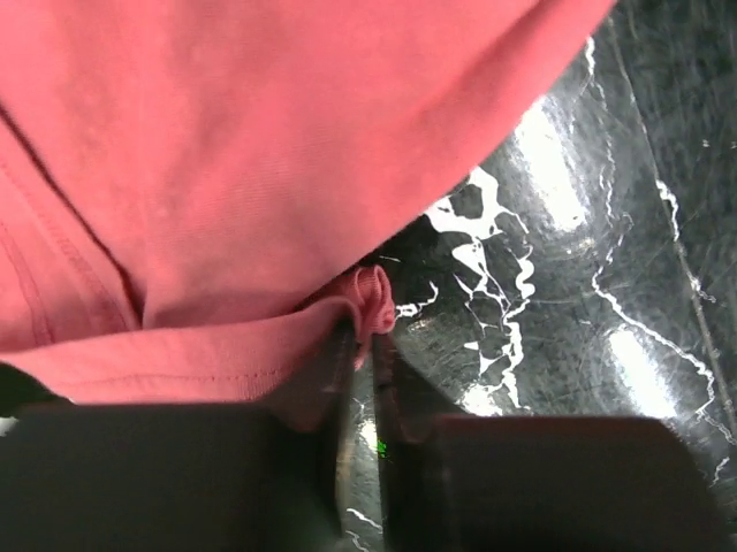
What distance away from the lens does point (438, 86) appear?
10.7 cm

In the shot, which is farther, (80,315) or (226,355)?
(80,315)

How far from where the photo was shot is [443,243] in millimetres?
135

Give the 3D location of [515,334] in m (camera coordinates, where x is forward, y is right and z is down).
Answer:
(0.147, 0.048, 0.018)

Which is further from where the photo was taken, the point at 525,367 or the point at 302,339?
the point at 525,367

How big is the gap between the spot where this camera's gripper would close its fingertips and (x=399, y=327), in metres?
0.012

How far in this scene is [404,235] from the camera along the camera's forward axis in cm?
13.5

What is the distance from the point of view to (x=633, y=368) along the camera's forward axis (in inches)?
5.87

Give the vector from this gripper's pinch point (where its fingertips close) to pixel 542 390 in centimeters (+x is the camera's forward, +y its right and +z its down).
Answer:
(0.8, 6.3, 1.9)

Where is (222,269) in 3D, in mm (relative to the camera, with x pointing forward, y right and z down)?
(131, -43, -3)

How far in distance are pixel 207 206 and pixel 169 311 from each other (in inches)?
1.49

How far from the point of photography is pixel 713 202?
12.2cm

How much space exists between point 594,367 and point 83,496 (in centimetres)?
15.4

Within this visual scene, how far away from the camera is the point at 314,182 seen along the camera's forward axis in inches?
4.66

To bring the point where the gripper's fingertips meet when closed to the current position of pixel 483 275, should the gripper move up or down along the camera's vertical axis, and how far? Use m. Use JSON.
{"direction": "up", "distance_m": 0.021}

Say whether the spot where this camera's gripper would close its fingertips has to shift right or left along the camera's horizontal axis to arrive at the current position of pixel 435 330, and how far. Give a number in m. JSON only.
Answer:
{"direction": "right", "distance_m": 0.024}

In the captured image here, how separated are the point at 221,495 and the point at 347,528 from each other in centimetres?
19.2

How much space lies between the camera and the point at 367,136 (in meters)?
0.113

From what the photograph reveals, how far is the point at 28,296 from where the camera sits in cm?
15.2

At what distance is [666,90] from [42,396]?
0.238 metres

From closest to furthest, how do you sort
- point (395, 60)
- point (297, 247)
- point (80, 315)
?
point (395, 60) → point (297, 247) → point (80, 315)

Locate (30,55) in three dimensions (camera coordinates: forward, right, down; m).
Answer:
(0.117, -0.089, -0.059)

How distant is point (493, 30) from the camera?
0.329 ft

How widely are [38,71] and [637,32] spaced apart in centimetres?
15.2

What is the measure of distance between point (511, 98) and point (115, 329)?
0.142m

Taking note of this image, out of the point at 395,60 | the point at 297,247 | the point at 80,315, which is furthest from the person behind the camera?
the point at 80,315

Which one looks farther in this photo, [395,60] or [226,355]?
[226,355]
